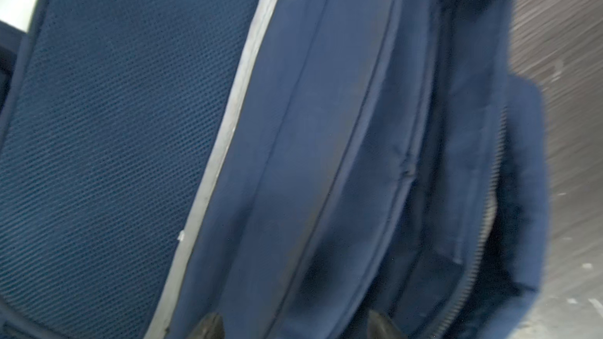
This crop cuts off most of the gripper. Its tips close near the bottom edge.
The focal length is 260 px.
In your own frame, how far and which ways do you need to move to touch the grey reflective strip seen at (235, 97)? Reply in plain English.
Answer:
I can touch the grey reflective strip seen at (235, 97) with my fingertips by moving 0.9 inches left, 2.7 inches up and 2.0 inches forward.
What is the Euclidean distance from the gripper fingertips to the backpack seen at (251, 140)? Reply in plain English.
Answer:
Measured at the fingertips, my distance to the backpack seen at (251, 140) is 2.8 inches.
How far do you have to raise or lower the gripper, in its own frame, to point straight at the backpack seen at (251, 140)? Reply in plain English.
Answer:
For the arm to point straight at the backpack seen at (251, 140), its up/down shift in the gripper's own frame is 2.1 inches up.
